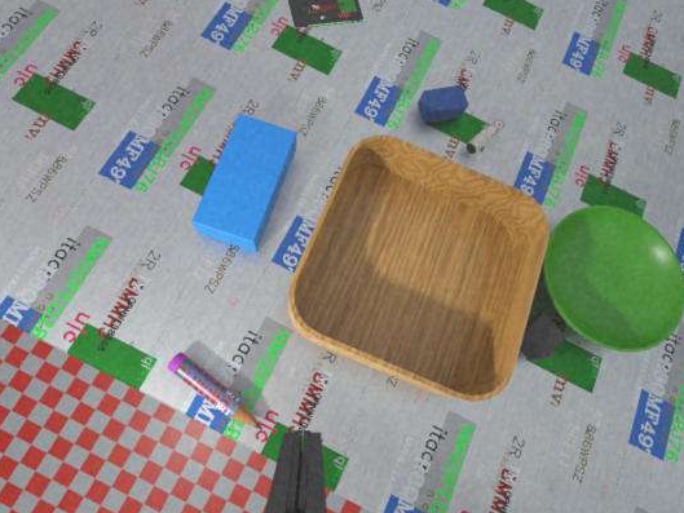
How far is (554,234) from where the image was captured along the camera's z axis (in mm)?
407

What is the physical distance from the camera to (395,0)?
19.88 inches

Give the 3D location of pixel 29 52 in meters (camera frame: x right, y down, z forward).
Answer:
(-0.339, -0.220, 0.419)

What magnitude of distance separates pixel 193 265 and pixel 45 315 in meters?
0.138

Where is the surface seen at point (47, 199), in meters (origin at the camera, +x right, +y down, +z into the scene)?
(-0.292, -0.056, 0.380)

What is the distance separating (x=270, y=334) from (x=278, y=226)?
109 millimetres

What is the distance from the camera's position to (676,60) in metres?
0.541

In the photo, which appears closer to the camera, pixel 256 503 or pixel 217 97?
pixel 217 97

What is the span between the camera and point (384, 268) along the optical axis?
0.406 meters

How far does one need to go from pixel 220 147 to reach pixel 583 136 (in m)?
0.425

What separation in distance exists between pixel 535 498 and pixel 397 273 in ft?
0.803

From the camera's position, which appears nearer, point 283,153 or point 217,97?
point 283,153

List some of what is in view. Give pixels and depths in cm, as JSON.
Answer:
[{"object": "block", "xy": [246, 182], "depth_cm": 37.7}, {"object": "bowl", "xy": [614, 278], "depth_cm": 43.8}, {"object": "battery", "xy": [485, 136], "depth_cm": 45.2}, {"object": "marker", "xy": [211, 389], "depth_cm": 33.8}, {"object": "card", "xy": [323, 7], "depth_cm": 48.6}, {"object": "bin", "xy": [422, 270], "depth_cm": 41.1}]

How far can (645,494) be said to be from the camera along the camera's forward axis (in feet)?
1.262

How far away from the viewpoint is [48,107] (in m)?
0.405

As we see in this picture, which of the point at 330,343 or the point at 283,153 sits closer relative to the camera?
the point at 330,343

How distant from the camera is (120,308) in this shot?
36.3cm

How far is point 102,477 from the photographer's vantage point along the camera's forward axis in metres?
0.932
